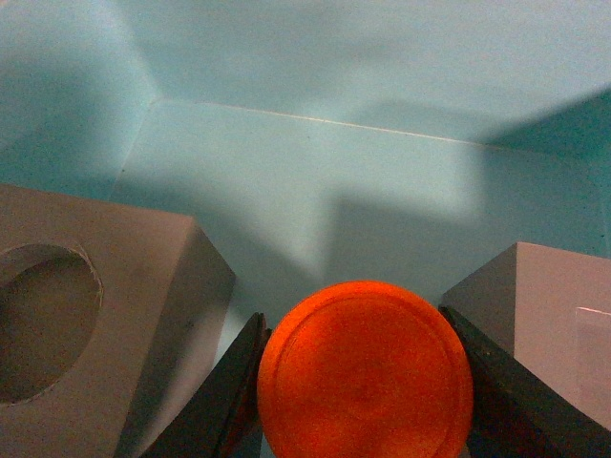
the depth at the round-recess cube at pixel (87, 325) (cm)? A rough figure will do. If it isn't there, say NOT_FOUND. roughly 13 centimetres
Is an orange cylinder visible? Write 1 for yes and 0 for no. 1
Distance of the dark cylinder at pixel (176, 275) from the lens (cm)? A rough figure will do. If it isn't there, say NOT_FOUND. NOT_FOUND
